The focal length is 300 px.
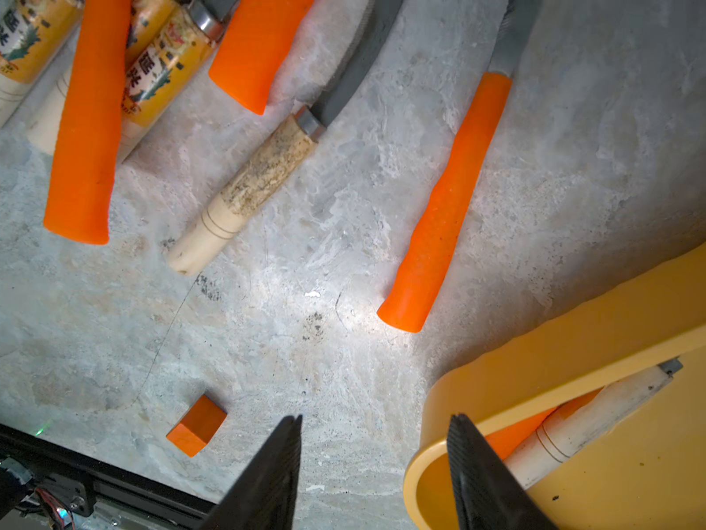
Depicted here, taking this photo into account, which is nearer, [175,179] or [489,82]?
[489,82]

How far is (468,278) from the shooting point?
0.625ft

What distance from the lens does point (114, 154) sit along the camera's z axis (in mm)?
166

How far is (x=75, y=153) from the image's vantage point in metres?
0.159

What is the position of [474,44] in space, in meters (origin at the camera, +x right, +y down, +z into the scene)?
(0.062, -0.103, 0.146)

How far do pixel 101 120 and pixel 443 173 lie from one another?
0.179 meters

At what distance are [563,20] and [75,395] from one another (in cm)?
48.7

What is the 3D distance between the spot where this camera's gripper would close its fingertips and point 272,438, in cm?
3.1

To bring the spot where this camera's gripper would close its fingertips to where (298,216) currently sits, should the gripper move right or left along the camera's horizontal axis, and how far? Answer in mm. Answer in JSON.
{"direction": "left", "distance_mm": 41}

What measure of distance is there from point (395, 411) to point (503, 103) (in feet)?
0.709

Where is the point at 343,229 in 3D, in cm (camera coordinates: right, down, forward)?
(-0.5, -2.2, 19.6)

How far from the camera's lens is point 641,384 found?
0.165m

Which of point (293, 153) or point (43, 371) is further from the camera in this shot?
point (43, 371)

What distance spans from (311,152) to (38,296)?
28.5cm

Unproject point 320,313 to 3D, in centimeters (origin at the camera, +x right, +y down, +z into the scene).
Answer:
(-2.3, 3.3, 22.4)

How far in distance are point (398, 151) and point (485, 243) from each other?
74 mm

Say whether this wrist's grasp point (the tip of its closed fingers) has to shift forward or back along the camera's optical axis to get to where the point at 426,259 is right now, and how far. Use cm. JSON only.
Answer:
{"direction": "forward", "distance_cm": 7.9}

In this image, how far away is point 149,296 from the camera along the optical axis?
0.253 metres

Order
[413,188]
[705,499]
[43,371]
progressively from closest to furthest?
1. [413,188]
2. [705,499]
3. [43,371]

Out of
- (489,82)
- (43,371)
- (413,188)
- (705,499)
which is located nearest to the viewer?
(489,82)

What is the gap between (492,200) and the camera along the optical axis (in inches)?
6.69

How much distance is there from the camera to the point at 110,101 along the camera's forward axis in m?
0.156

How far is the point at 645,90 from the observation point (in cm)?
13.6

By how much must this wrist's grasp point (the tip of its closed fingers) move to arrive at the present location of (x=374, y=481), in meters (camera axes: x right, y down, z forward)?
(0.015, 0.140, 0.185)

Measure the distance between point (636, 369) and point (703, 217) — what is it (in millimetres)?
105

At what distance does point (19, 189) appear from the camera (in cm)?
23.9

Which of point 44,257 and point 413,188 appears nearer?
point 413,188
